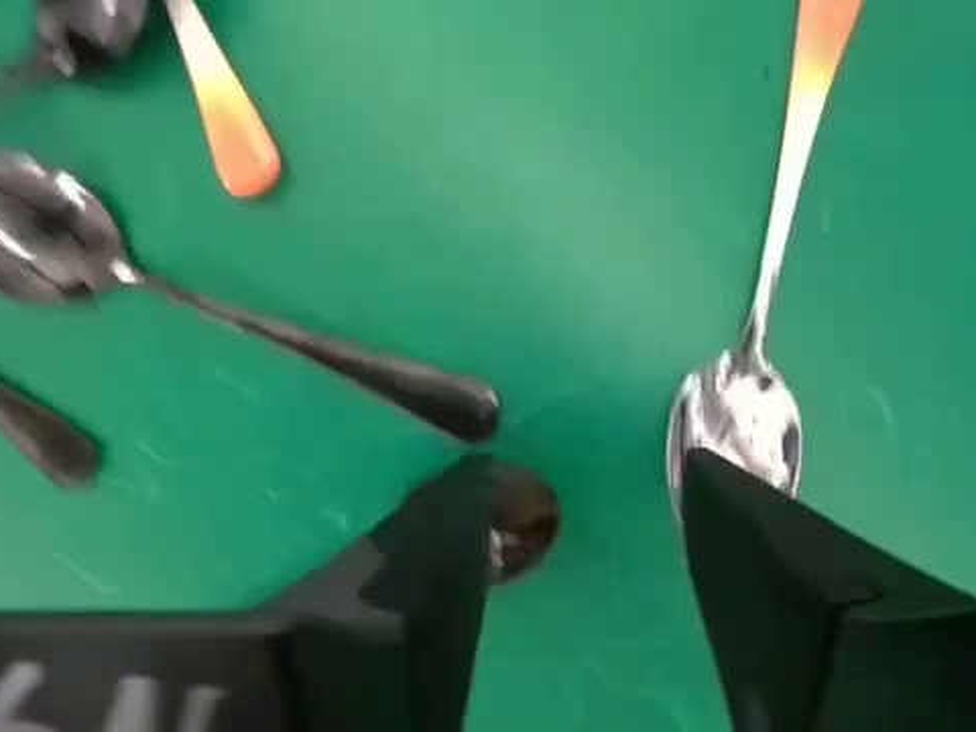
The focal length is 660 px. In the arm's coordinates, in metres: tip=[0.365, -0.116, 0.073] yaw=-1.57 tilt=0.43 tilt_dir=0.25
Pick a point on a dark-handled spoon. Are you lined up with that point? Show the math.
Dark-handled spoon: at (21, 228)
Going straight down, the gripper lands at: (585, 453)
Offset right in the image ≈ -0.152 m
Offset up in the image ≈ 0.059 m
Image right, in the arm's axes = (cos(yaw), sin(yaw)) = (cos(-1.57), sin(-1.57)) = (0.001, -1.000)
Image up, in the arm's axes = (-sin(yaw), cos(yaw)) = (1.000, 0.001)
Move = offset right · image right + offset up · image up = -0.152 · (0.001, -1.000) + 0.059 · (1.000, 0.001) = (0.059, 0.152) m
Target = tip + move = (0.365, -0.116) + (0.059, 0.152) = (0.424, 0.036) m
Distance to move = √(0.059² + 0.152²) = 0.163 m
Lined up (within 0.02 m)? 0.163 ≥ 0.02, so no
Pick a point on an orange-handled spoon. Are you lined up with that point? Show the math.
Orange-handled spoon: at (769, 285)
Going straight down, the gripper lands at: (585, 453)
Offset right in the image ≈ 0.050 m
Offset up in the image ≈ 0.046 m
Image right, in the arm's axes = (cos(yaw), sin(yaw)) = (cos(-1.57), sin(-1.57)) = (0.001, -1.000)
Image up, in the arm's axes = (-sin(yaw), cos(yaw)) = (1.000, 0.001)
Move = offset right · image right + offset up · image up = 0.050 · (0.001, -1.000) + 0.046 · (1.000, 0.001) = (0.046, -0.050) m
Target = tip + move = (0.365, -0.116) + (0.046, -0.050) = (0.411, -0.166) m
Distance to move = √(0.046² + (-0.050)²) = 0.068 m
Lined up (within 0.02 m)? 0.068 ≥ 0.02, so no
